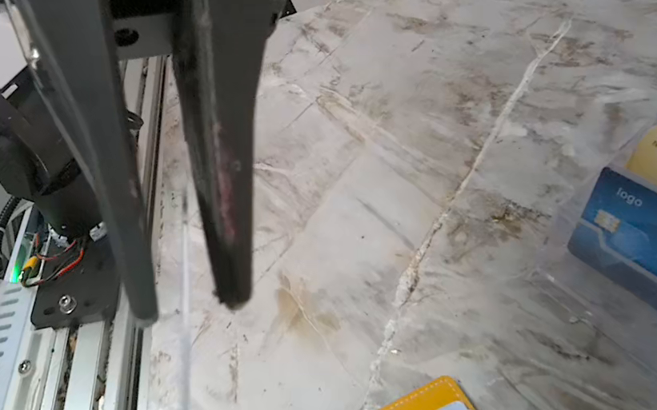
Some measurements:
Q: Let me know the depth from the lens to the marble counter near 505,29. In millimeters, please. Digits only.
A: 519
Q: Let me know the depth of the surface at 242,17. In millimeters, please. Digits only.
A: 97
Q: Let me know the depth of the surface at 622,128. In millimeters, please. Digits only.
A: 425
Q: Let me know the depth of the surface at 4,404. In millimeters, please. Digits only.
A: 336
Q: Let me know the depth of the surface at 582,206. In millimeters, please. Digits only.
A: 376
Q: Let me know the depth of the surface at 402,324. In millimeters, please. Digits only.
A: 349
